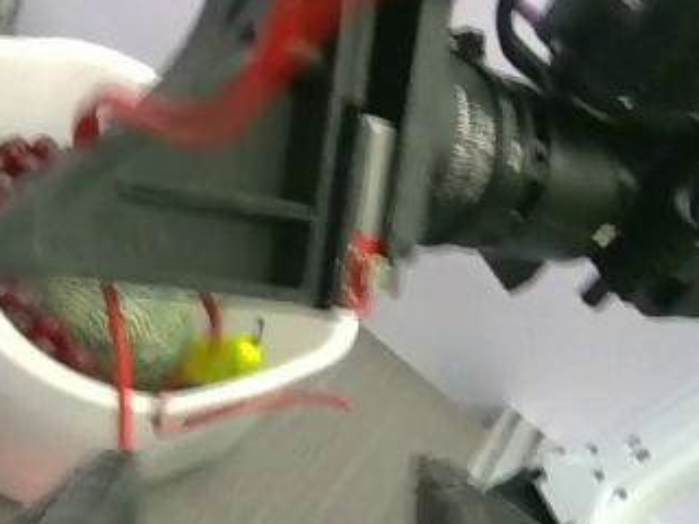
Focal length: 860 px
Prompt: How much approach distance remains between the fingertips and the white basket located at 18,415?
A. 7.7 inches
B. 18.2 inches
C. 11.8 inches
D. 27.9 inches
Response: A

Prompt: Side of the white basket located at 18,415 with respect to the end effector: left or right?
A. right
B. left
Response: B

